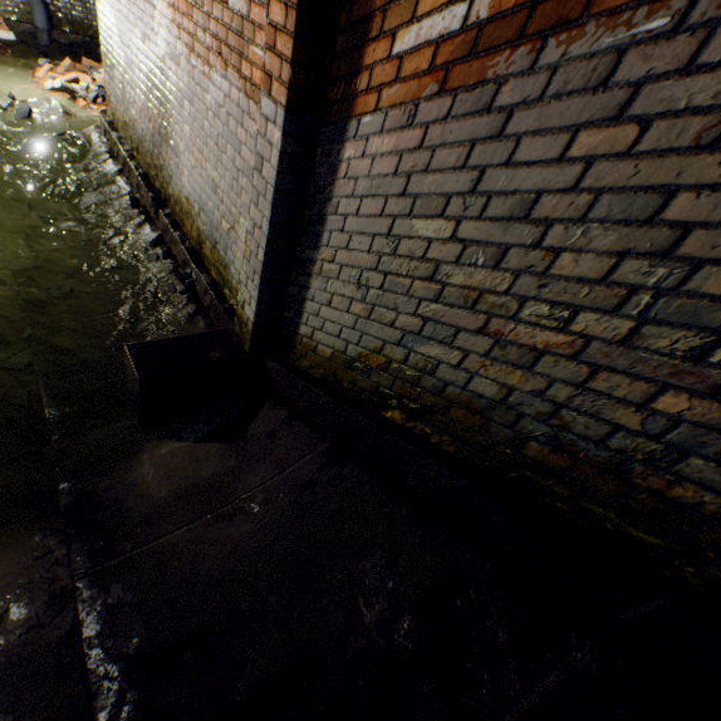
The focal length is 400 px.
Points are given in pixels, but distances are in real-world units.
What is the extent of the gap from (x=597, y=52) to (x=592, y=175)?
298mm

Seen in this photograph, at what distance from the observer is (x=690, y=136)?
0.99 meters

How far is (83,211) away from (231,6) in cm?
337

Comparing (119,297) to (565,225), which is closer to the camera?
(565,225)

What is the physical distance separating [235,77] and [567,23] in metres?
2.20

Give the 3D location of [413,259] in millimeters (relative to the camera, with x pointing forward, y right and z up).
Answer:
(1749, 227, 432)

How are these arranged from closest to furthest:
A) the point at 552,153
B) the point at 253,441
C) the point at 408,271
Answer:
the point at 552,153 < the point at 408,271 < the point at 253,441

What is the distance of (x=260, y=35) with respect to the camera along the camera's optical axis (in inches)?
88.6

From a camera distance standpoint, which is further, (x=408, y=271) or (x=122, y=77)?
(x=122, y=77)

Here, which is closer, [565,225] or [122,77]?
[565,225]

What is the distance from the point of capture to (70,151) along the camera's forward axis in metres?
5.31

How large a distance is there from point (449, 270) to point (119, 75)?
548 cm

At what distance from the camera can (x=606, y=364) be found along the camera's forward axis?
1.24m

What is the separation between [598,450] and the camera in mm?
1308

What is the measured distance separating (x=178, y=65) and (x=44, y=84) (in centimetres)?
520

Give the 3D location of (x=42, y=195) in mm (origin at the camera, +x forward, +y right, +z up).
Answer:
(4709, -3809, 1965)

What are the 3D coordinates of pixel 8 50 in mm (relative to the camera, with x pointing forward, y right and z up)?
(7035, -6268, 5488)

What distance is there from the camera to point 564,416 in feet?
4.50

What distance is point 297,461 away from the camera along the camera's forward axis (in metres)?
2.22

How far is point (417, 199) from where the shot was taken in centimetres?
166

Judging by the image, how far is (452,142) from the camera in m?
1.48

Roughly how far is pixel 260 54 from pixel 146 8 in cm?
235

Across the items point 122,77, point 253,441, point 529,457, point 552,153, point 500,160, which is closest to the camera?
point 552,153
